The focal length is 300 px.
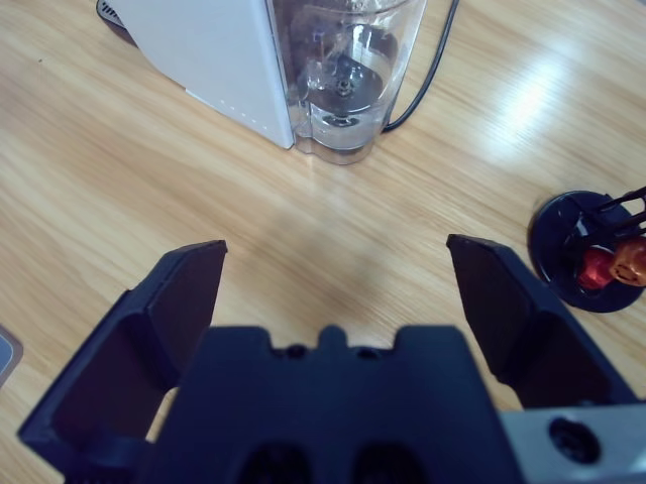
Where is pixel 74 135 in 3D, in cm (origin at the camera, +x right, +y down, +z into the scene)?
(-25.4, -11.9, 29.0)

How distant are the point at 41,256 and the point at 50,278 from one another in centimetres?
2.4

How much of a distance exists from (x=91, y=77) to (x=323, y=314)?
1.129 ft

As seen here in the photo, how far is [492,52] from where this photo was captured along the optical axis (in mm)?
319

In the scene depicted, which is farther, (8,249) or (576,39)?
(576,39)

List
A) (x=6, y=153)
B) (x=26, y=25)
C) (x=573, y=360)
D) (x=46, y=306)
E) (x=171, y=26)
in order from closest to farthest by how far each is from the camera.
(x=573, y=360), (x=171, y=26), (x=46, y=306), (x=6, y=153), (x=26, y=25)

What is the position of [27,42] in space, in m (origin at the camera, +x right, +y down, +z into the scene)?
(-0.346, -0.244, 0.317)

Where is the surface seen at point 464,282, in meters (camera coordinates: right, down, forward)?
(0.049, 0.010, 0.110)

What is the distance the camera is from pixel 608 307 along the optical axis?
0.25 metres

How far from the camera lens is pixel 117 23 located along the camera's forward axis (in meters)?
0.30

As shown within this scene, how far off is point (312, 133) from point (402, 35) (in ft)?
0.34

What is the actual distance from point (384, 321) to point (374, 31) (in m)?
0.20

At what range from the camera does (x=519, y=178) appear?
0.29 m

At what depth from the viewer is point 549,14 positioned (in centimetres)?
33.4

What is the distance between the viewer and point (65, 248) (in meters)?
0.27

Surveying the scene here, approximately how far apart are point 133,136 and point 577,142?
0.44 m

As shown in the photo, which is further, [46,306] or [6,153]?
[6,153]

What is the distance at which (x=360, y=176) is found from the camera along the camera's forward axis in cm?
28.4

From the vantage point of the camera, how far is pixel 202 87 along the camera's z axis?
0.901ft

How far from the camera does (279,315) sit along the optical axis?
25.5cm

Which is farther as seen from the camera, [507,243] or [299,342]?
[507,243]

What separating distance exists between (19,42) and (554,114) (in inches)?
23.43

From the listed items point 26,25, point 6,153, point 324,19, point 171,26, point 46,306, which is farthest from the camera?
point 26,25
